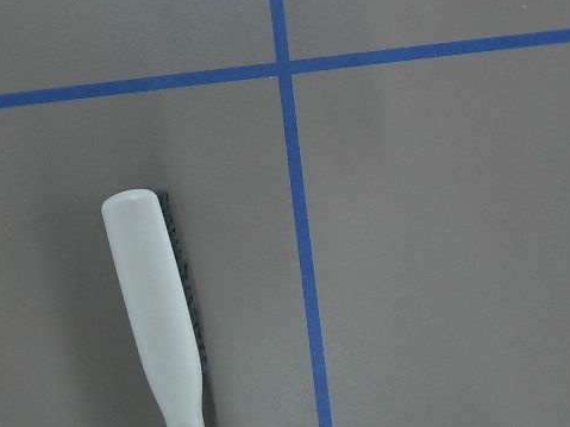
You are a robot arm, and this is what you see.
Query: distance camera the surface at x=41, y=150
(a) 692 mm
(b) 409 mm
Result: (b)
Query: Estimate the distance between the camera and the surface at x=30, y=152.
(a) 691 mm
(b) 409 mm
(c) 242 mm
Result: (b)
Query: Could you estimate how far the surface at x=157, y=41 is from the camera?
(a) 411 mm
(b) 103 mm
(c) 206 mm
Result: (a)
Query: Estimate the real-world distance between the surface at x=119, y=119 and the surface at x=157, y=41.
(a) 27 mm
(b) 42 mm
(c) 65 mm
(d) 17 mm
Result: (c)
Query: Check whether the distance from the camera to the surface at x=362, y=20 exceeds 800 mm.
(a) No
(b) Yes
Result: (a)
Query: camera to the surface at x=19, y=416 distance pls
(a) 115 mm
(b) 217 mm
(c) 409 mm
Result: (c)
